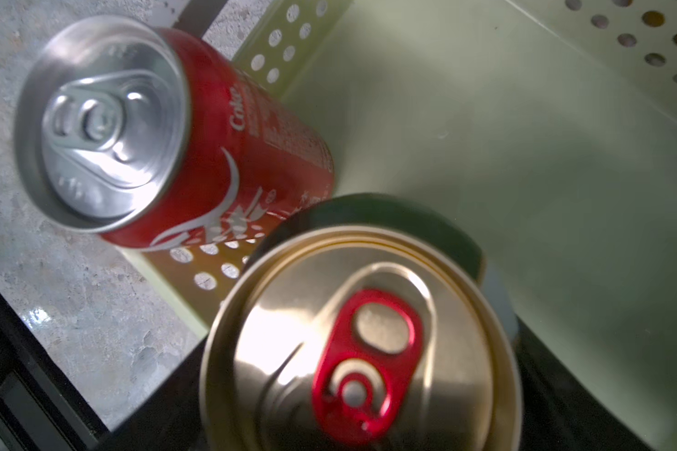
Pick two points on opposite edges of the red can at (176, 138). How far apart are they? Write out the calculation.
True span: about 5.8 cm
Edges: (136, 249), (211, 46)
Span in pixels = sqrt((211 - 136)^2 + (249 - 46)^2) = 216 px
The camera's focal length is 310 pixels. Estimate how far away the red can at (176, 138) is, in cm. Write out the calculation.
Distance from the camera = focal length * true span / span in pixels = 310 * 5.8 / 216 = 8.3 cm
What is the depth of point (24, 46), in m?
0.23
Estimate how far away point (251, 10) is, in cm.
20.8
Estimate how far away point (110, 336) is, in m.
0.20
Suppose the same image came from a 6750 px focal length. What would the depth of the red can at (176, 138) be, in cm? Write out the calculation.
Distance from the camera = focal length * true span / span in pixels = 6750 * 5.8 / 216 = 181.2 cm
